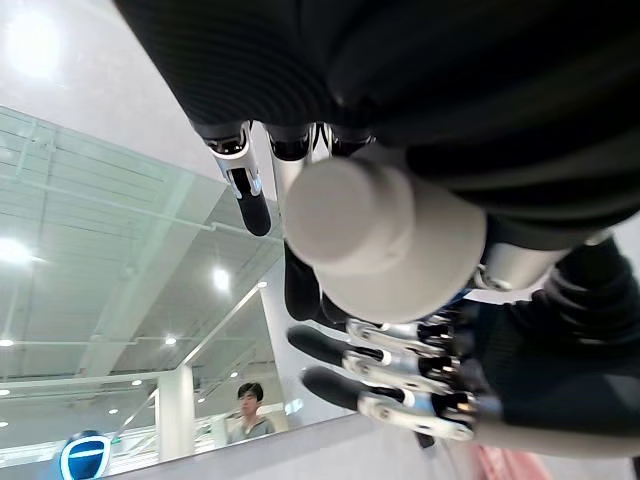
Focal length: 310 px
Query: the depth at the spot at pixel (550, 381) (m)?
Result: 0.154 m
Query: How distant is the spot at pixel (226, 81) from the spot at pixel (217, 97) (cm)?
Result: 0.6 cm
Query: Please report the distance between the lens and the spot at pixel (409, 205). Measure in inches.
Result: 3.1 in
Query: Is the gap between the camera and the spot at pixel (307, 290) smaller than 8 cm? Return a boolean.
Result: False
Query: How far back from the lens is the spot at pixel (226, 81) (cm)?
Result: 6.2 cm
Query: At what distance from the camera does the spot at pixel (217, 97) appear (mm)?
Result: 67 mm
